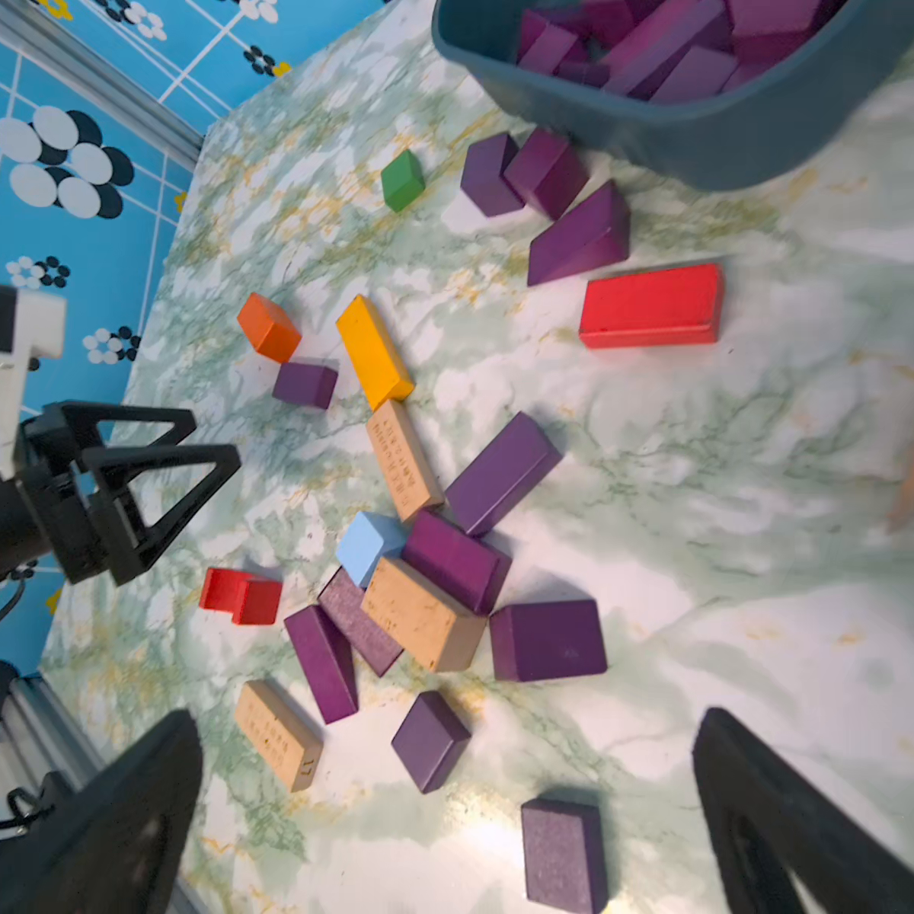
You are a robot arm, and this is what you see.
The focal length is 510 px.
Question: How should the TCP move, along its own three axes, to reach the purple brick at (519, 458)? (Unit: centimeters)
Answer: right: 4.1 centimeters; down: 3.0 centimeters; forward: 16.2 centimeters

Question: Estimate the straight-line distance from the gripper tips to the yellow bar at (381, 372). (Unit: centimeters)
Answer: approximately 25.5 centimeters

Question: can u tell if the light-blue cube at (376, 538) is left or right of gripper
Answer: left

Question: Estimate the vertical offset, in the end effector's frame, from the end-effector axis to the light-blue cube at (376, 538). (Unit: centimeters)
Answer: down: 7.7 centimeters

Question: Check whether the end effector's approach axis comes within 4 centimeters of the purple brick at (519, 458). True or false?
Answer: false

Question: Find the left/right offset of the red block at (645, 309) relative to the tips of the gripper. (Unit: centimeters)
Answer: right: 9.4 centimeters

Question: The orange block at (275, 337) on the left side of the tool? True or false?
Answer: true

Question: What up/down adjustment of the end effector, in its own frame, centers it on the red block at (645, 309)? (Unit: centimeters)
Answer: up: 3.6 centimeters

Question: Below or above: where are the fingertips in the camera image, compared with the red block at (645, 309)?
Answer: below

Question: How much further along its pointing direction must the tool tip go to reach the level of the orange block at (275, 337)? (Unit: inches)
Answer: approximately 13.2 inches

